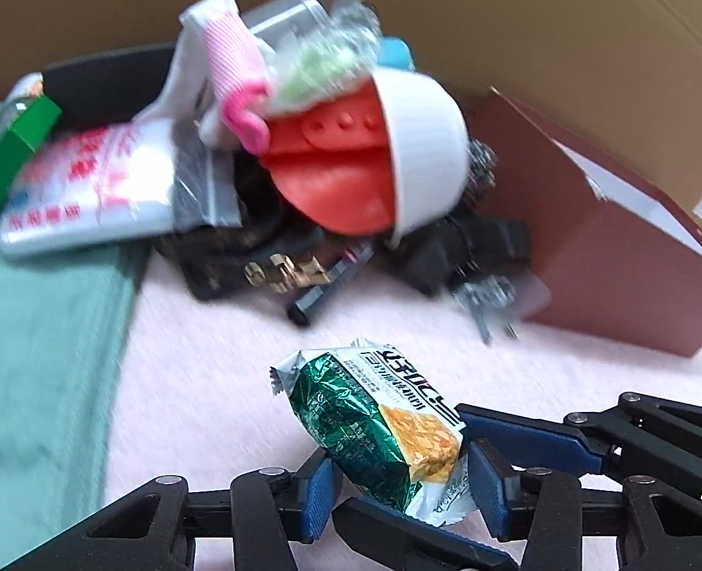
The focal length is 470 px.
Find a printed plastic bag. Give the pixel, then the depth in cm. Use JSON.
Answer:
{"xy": [87, 181], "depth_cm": 21.1}

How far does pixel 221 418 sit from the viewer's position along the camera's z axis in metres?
0.177

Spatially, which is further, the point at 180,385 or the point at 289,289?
the point at 289,289

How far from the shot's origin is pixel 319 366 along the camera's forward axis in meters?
0.135

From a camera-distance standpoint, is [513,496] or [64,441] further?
[64,441]

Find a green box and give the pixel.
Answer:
(9, 162)

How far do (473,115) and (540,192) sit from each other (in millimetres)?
144

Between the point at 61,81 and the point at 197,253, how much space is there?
15.5cm

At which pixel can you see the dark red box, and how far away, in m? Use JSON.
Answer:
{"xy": [610, 263], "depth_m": 0.290}

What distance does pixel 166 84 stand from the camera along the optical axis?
0.250m

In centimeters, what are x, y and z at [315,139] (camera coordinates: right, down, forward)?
(-2.0, -7.7, 24.0)

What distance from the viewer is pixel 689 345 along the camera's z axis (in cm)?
39.4

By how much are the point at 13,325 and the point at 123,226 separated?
0.235 feet

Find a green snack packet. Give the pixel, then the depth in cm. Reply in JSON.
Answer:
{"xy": [374, 425], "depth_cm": 12.3}

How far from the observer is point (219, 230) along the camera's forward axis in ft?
0.720

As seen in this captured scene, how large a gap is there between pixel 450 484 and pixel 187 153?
0.671ft

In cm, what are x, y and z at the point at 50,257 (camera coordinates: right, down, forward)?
(-15.8, -1.9, 21.0)

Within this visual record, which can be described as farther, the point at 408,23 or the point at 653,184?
the point at 653,184

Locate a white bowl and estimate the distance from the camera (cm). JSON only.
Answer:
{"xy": [422, 150], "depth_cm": 23.9}

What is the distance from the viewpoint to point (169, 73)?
0.817 ft

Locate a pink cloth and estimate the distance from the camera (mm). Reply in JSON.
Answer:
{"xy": [214, 365], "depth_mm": 198}

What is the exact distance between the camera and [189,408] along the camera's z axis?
17.6 centimetres

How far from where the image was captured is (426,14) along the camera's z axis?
0.356 meters
